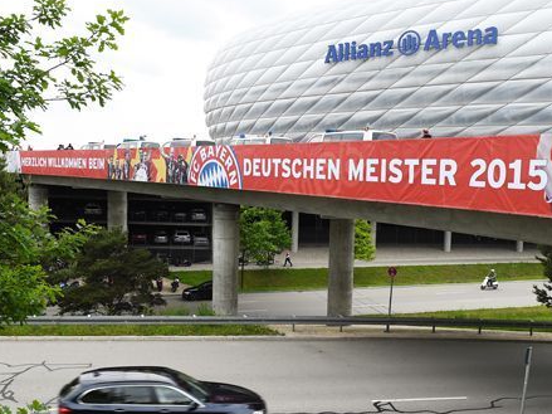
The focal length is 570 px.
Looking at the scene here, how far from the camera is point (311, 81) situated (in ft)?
153

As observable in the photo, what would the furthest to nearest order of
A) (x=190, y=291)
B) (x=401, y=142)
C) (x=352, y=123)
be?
(x=352, y=123) → (x=190, y=291) → (x=401, y=142)

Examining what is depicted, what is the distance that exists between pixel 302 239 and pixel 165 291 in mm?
23103

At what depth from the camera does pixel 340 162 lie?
15.9 meters

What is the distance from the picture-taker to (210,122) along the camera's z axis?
211 feet

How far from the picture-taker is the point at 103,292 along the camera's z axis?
25750 mm

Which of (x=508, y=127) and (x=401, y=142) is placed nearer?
(x=401, y=142)

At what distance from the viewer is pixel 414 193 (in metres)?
13.7

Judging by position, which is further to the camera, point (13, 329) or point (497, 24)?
point (497, 24)

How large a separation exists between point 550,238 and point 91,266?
68.2 ft

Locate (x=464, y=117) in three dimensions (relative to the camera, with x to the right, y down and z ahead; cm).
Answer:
(1277, -604, 3839)

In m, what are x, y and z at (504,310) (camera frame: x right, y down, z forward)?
(13.82, 6.22, 34.26)

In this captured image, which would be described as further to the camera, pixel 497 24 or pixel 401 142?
pixel 497 24

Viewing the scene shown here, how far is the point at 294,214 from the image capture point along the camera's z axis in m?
54.9

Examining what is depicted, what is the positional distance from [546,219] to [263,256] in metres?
30.9

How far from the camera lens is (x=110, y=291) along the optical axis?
26.0 m

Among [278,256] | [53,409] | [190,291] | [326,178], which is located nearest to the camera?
[53,409]

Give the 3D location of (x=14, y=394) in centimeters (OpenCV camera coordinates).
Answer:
(-566, 406, 1243)

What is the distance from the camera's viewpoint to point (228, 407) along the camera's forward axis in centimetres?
1078

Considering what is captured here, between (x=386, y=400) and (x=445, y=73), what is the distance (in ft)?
99.4

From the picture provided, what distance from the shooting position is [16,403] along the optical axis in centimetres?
1201

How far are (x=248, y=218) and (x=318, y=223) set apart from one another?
62.2 ft

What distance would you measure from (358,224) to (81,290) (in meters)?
24.2
